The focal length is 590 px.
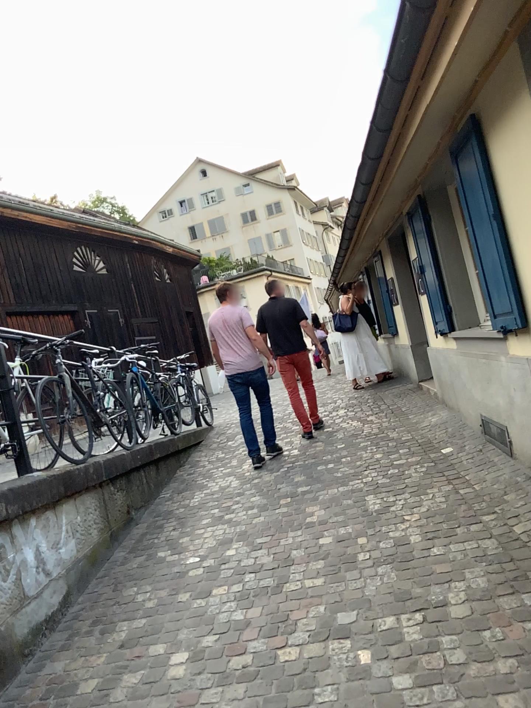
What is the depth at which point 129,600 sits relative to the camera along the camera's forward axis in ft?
11.3

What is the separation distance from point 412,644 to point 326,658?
365 millimetres

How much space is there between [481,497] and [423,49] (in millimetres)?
2614

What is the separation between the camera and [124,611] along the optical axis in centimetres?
333

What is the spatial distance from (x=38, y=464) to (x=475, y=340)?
3.17 m

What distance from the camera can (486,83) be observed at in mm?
2967

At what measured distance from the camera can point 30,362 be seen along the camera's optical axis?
4152mm

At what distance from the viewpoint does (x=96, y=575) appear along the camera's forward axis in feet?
12.8

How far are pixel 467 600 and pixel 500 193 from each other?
6.85 feet

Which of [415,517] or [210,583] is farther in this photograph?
[415,517]

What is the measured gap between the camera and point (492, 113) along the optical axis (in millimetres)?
3012

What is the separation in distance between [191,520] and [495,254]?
2.93 m

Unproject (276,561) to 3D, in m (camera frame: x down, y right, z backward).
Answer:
(1.25, 0.06, -3.52)

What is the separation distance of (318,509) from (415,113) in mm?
2696

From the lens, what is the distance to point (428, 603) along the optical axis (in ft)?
8.87

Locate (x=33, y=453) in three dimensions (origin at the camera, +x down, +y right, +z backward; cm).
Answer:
(67, -155, -391)

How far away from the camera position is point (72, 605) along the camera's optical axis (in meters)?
3.53

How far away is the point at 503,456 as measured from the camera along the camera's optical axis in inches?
173

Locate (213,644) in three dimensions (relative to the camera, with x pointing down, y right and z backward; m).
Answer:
(1.39, -0.25, -2.80)
